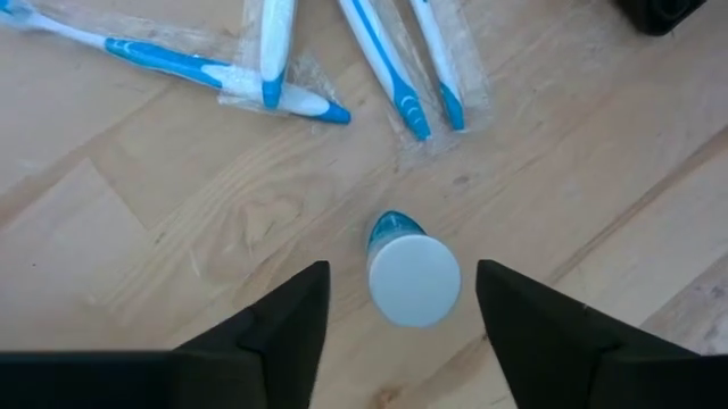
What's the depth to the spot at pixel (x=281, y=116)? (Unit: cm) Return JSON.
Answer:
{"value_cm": 18.2}
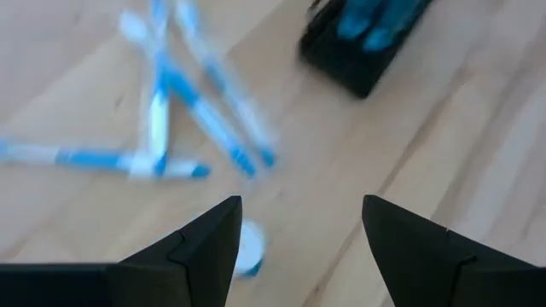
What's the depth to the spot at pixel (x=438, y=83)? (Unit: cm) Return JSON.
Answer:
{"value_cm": 27.2}
